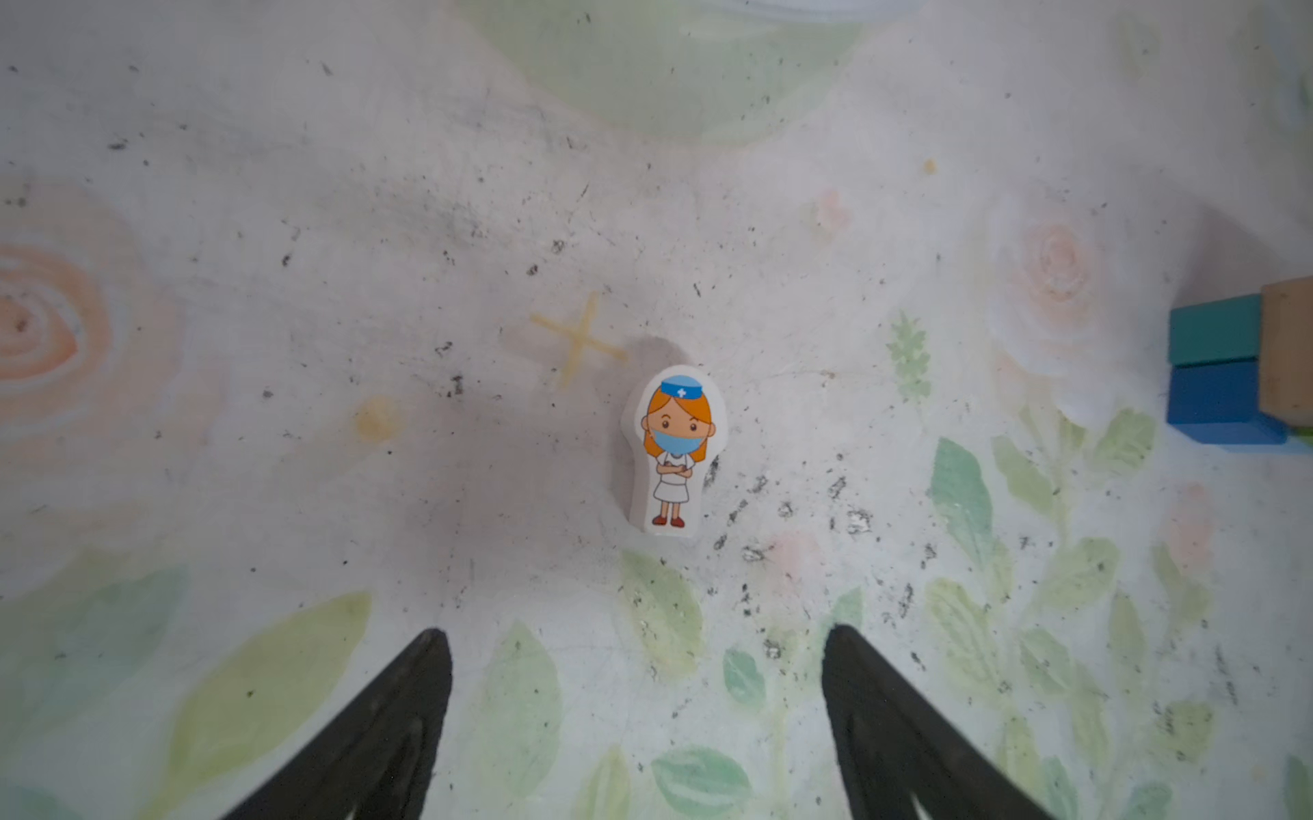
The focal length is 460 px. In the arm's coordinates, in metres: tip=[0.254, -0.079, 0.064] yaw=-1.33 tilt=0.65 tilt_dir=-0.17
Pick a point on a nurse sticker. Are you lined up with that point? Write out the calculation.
Nurse sticker: pixel (677, 425)
Where the gripper would land if lowered straight down: (585, 588)
Gap right in the image ≈ 0.026 m
Gap up in the image ≈ 0.047 m
Image right, in the arm's axes = (cos(yaw), sin(yaw)) = (cos(-1.33), sin(-1.33)) = (0.238, -0.971)
Image up, in the arm's axes = (-sin(yaw), cos(yaw)) = (0.971, 0.238)
Move = gap right * image right + gap up * image up = 0.026 * (0.238, -0.971) + 0.047 * (0.971, 0.238) = (0.052, -0.014) m
New position = tip + move = (0.254, -0.079) + (0.052, -0.014) = (0.306, -0.093) m
Distance to move = sqrt(0.052^2 + (-0.014)^2) = 0.054 m
Lined up (within 0.02 m)? 0.054 >= 0.02, so no
